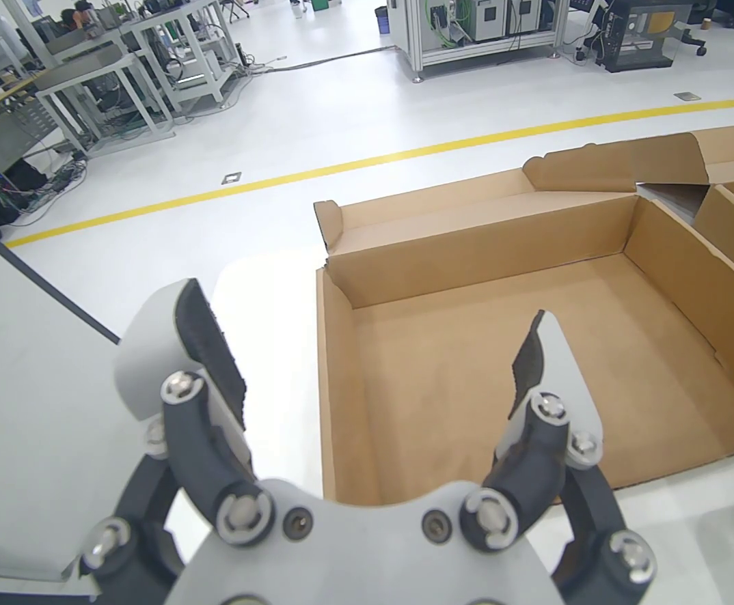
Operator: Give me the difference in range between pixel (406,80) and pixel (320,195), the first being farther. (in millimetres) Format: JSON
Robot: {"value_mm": 912}
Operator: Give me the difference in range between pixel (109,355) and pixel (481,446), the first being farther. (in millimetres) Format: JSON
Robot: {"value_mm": 275}
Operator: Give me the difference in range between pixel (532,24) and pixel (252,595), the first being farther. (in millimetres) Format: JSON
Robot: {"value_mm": 2404}
